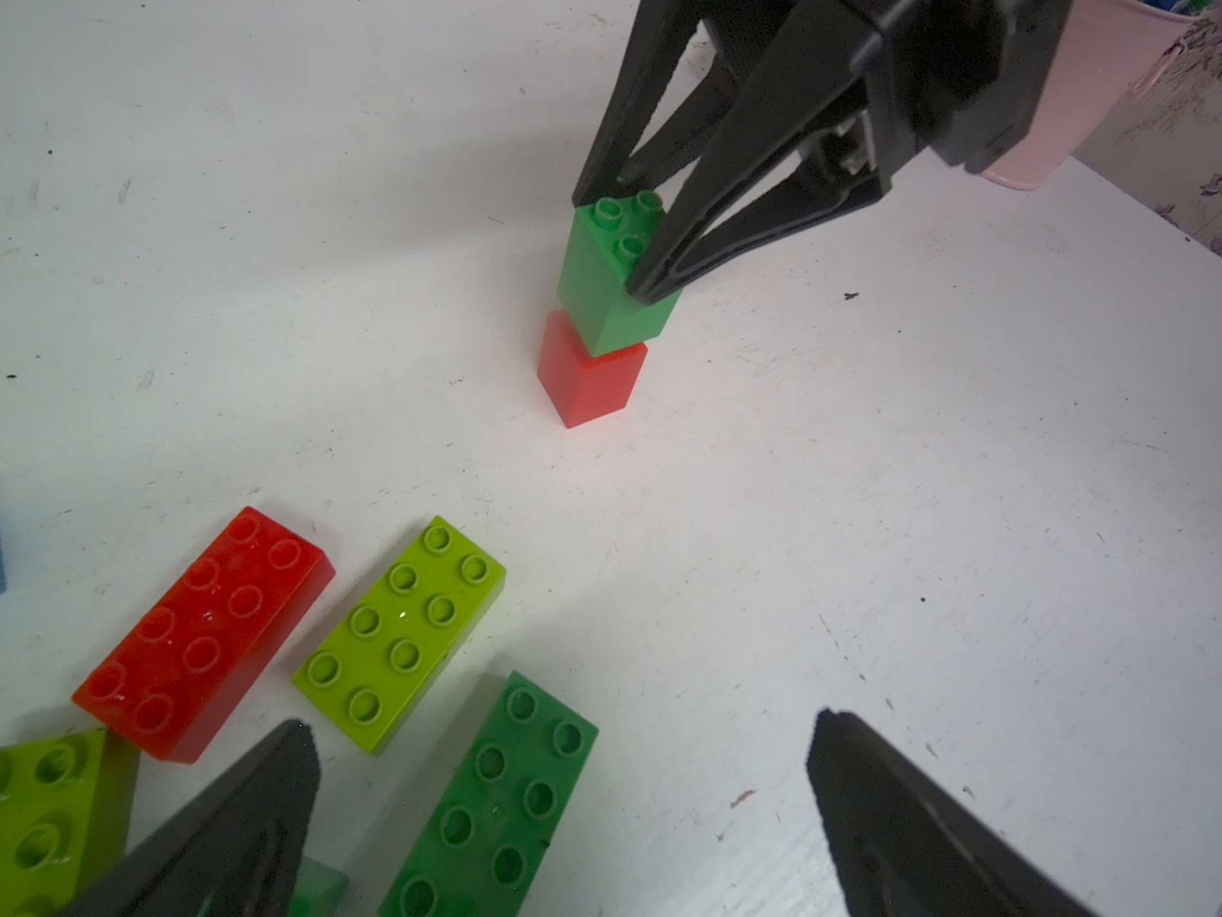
Suppose the red square brick seen at column 589, row 374 and the lime oblong brick seen at column 402, row 630 trade spots. Would the red square brick seen at column 589, row 374 then be the one farther left in the image? Yes.
Sweeping your eyes across from the right edge, would the red oblong brick seen at column 205, row 637 be seen before or after the midpoint? After.
Placing cropped thumbnails of the lime oblong brick seen at column 402, row 630 and the red oblong brick seen at column 205, row 637 side by side in their original left-to-right order, which would be at the left end, the red oblong brick seen at column 205, row 637 or the lime oblong brick seen at column 402, row 630? The red oblong brick.
In OpenGL-style texture coordinates with v = 0 at the bottom of the image, which has the smaller v, the dark green oblong brick seen at column 498, row 801 or the red square brick seen at column 589, row 374? The dark green oblong brick.
A caption banner slides in from one edge of the photo. From which edge, bottom or top, must it come to cover the lime oblong brick seen at column 402, row 630 before the red square brick seen at column 589, row 374? Bottom.
